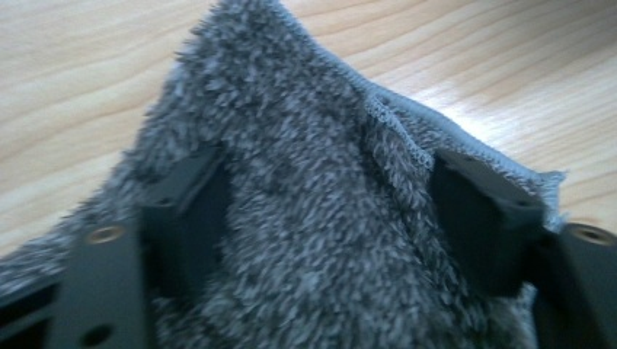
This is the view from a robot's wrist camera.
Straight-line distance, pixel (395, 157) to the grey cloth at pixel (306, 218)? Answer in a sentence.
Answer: In the real scene, pixel (395, 157) and the grey cloth at pixel (306, 218) are separated by 3.3 centimeters, point to point.
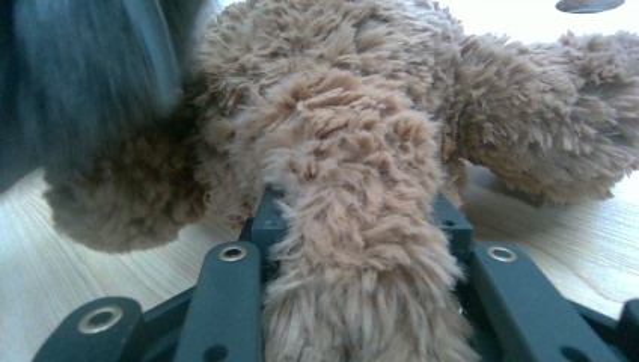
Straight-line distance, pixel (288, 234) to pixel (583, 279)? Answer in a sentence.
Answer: In the real scene, pixel (288, 234) and pixel (583, 279) are separated by 13.7 centimeters, point to point.
